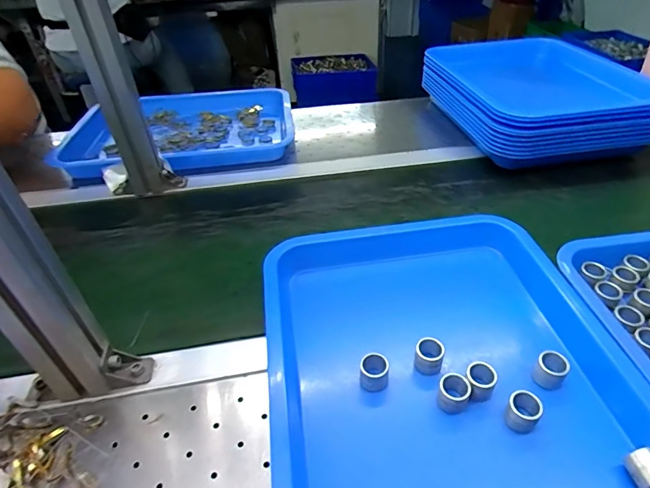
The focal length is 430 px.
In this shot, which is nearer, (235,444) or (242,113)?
(235,444)

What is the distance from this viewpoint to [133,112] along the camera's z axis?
58.2 cm

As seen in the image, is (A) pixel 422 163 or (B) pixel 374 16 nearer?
(A) pixel 422 163

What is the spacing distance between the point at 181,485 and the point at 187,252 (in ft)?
0.88

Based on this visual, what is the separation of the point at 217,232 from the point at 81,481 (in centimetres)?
30.3

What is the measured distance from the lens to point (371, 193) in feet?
2.03

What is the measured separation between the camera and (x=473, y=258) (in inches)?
19.15

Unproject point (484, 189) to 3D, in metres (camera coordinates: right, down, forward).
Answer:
(0.237, -0.081, 0.615)

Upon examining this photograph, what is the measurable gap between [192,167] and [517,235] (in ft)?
1.60

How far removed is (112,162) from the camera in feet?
2.18

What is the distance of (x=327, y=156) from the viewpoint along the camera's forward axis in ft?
2.33

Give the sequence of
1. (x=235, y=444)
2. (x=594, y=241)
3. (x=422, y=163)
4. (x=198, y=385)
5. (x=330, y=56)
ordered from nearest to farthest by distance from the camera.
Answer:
(x=235, y=444)
(x=198, y=385)
(x=594, y=241)
(x=422, y=163)
(x=330, y=56)

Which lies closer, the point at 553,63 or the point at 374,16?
the point at 553,63

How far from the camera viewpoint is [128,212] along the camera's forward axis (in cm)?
61.2

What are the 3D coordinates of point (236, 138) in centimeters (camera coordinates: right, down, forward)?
(-15.3, -18.5, 75.7)

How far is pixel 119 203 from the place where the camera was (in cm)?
63.2

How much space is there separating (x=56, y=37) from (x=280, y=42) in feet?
3.29

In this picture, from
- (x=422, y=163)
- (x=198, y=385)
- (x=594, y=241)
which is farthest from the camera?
(x=422, y=163)

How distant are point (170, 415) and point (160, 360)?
0.195 ft

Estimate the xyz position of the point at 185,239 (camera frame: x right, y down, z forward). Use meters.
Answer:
(-0.173, -0.006, 0.545)

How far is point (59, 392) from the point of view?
1.253 ft

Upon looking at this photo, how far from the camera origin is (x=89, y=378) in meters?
0.38

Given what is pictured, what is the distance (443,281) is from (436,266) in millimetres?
19
